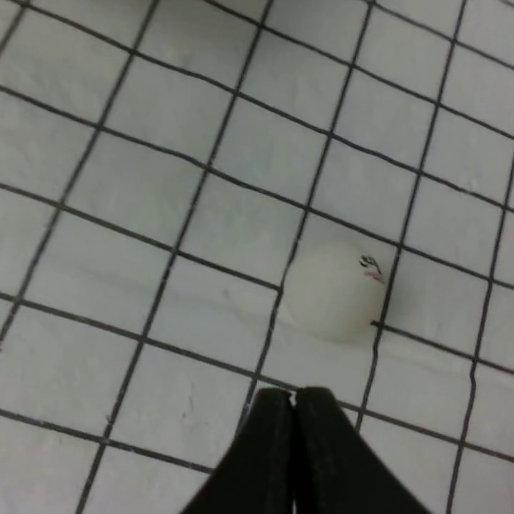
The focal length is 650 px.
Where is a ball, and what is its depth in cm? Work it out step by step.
Location: (331, 293)
Edges: (285, 277), (383, 302)
Span in the image = √((383 - 285)² + (302 - 277)²) = 101 px
Actual span ≈ 4.1 cm
Depth = focal length · actual span / span in the image = 650 · 4.1 / 101 = 26.4 cm
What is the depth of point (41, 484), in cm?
23.4
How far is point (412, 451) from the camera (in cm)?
27.7
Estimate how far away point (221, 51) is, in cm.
29.7
